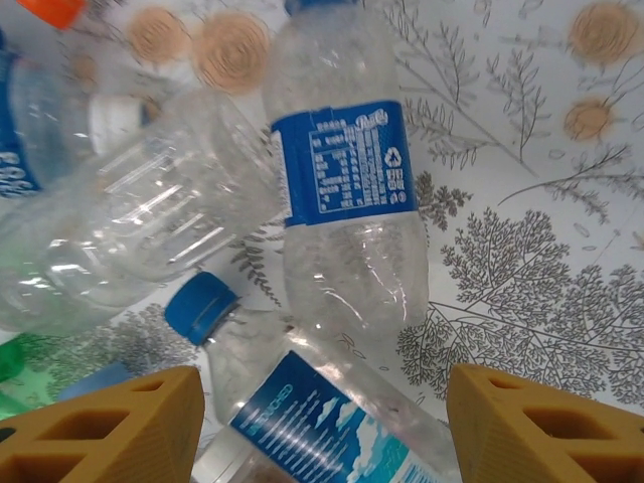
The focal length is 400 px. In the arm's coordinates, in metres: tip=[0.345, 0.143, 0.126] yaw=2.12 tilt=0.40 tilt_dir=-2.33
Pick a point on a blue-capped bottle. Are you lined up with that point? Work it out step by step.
Blue-capped bottle: at (356, 269)
Spot straight below the gripper: (341, 321)
Error right in the picture: about 0.006 m
Error up in the picture: about 0.020 m
Picture right, in the arm's axes = (cos(yaw), sin(yaw)) = (cos(2.12), sin(2.12)) = (-0.522, 0.853)
Picture up, in the arm's axes = (-sin(yaw), cos(yaw)) = (-0.853, -0.522)
Move = error right * picture right + error up * picture up = 0.006 * (-0.522, 0.853) + 0.020 * (-0.853, -0.522) = (-0.020, -0.005) m
New position = tip + move = (0.345, 0.143) + (-0.020, -0.005) = (0.325, 0.138) m
Distance to move = sqrt((-0.020)^2 + (-0.005)^2) = 0.021 m
Lined up (within 0.02 m)? 0.021 >= 0.02, so no
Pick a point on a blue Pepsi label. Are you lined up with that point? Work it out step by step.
Blue Pepsi label: at (343, 156)
Spot straight below the gripper: (341, 321)
Error right in the picture: about 0.002 m
Error up in the picture: about 0.060 m
Picture right, in the arm's axes = (cos(yaw), sin(yaw)) = (cos(2.12), sin(2.12)) = (-0.522, 0.853)
Picture up, in the arm's axes = (-sin(yaw), cos(yaw)) = (-0.853, -0.522)
Move = error right * picture right + error up * picture up = 0.002 * (-0.522, 0.853) + 0.060 * (-0.853, -0.522) = (-0.052, -0.030) m
New position = tip + move = (0.345, 0.143) + (-0.052, -0.030) = (0.293, 0.113) m
Distance to move = sqrt((-0.052)^2 + (-0.030)^2) = 0.060 m
Lined up (within 0.02 m)? 0.060 >= 0.02, so no
